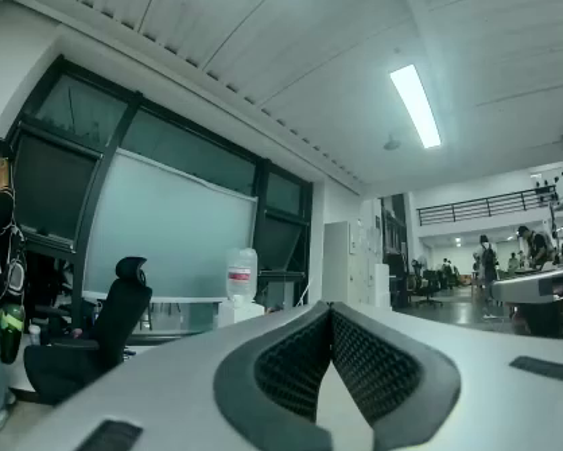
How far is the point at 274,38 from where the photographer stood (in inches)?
50.56

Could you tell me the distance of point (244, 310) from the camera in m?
1.63

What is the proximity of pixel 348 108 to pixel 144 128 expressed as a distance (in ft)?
7.07

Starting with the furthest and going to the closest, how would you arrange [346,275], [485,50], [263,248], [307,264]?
[307,264] > [263,248] > [346,275] > [485,50]

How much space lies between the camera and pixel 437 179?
108.68 inches

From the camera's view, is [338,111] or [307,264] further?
[307,264]

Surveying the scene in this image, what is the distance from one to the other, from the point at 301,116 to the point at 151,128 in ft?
5.38

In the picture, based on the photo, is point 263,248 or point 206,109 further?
point 263,248

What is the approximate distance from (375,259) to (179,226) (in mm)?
2738

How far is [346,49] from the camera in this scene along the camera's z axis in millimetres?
1255

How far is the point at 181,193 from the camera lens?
2.00 meters

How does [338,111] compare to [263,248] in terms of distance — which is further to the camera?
[263,248]

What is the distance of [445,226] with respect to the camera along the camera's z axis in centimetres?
485.1

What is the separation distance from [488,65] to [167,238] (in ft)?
11.08

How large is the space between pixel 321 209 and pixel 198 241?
70.23 inches

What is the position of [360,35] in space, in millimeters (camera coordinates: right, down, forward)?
(544, -1474, 1108)

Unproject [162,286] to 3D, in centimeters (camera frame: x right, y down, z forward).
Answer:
(-111.1, 56.5, 180.7)

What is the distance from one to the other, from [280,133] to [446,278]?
590.8 cm

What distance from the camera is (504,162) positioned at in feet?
6.25

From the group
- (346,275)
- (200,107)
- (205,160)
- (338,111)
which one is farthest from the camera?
(346,275)

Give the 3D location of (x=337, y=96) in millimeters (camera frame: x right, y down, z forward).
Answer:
(535, -1337, 1797)

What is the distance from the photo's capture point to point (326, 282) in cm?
270.7

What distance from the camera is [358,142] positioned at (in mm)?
2494
